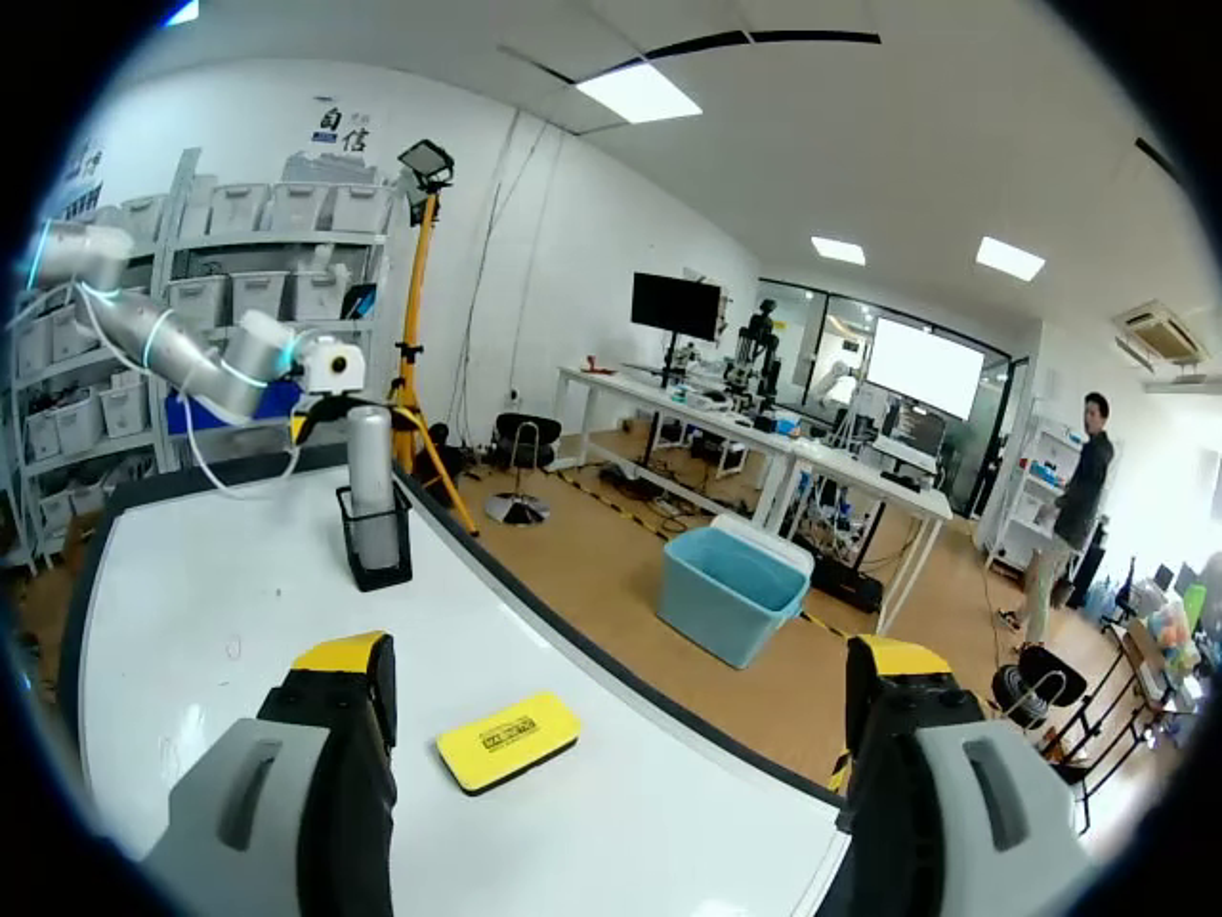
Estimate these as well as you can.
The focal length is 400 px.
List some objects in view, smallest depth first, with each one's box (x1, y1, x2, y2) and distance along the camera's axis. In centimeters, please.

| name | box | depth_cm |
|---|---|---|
| yellow whiteboard eraser | [437, 692, 580, 795] | 22.0 |
| white cylindrical bottle | [348, 405, 399, 569] | 33.3 |
| black mesh pen holder | [336, 485, 412, 592] | 37.3 |
| white long desk | [766, 439, 953, 634] | 127.7 |
| light blue plastic bin | [659, 527, 808, 669] | 131.7 |
| gray storage bin | [294, 271, 348, 321] | 131.9 |
| white projection screen | [867, 317, 983, 420] | 146.0 |
| black stool | [485, 413, 561, 525] | 184.4 |
| black monitor | [632, 273, 720, 340] | 232.1 |

